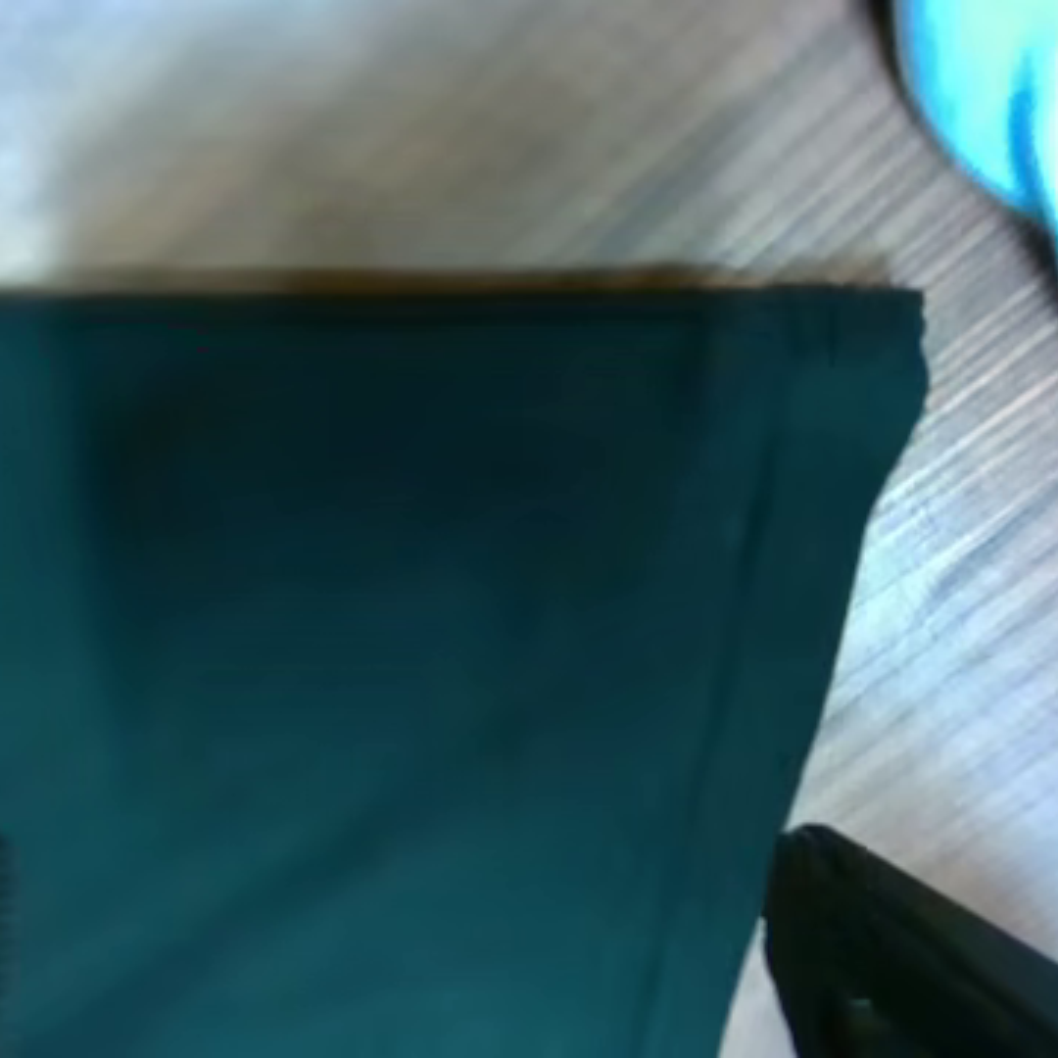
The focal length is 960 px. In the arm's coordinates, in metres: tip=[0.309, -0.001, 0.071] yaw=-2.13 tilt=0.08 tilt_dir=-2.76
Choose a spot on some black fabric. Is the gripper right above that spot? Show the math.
Black fabric: pixel (310, 598)
Going straight down, the gripper lands at: (362, 517)
Gap right in the image ≈ -0.009 m
Gap up in the image ≈ -0.015 m
Image right, in the arm's axes = (cos(yaw), sin(yaw)) = (cos(-2.13), sin(-2.13)) = (-0.531, -0.848)
Image up, in the arm's axes = (-sin(yaw), cos(yaw)) = (0.848, -0.531)
Move = gap right × image right + gap up × image up = -0.009 × (-0.531, -0.848) + (-0.015) × (0.848, -0.531) = (-0.008, 0.016) m
New position = tip + move = (0.309, -0.001) + (-0.008, 0.016) = (0.301, 0.015) m
Length of the move = √((-0.008)² + 0.016²) = 0.018 m
Lined up (within 0.02 m)? 0.018 < 0.02, so yes
